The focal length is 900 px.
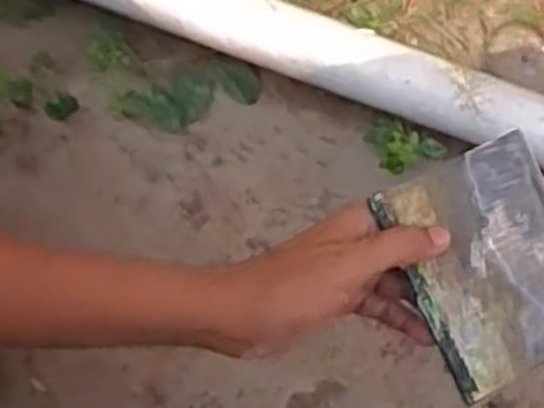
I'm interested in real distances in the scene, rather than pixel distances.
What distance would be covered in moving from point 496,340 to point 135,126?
1.257 ft

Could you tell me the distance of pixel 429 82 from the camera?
59.7 centimetres

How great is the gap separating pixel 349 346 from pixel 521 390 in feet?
0.421

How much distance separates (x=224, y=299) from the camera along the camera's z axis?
433 millimetres

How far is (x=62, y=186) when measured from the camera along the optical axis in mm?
748

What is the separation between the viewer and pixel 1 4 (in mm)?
816

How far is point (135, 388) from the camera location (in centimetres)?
67.9

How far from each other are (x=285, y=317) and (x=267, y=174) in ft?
0.923

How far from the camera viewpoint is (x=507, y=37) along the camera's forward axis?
2.274ft

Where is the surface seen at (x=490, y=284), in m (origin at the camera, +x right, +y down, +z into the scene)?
(0.113, 0.042, 0.457)

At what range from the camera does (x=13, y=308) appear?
1.434 ft

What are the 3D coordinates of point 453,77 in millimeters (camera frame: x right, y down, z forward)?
(120, -84, 593)

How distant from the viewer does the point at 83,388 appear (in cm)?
68.5

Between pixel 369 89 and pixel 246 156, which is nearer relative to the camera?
pixel 369 89

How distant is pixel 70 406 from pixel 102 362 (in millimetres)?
37

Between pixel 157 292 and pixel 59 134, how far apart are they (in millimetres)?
356

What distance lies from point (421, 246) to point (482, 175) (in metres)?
0.054

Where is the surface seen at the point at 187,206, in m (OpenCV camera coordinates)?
(-0.062, 0.003, 0.726)

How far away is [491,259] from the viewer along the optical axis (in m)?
0.454
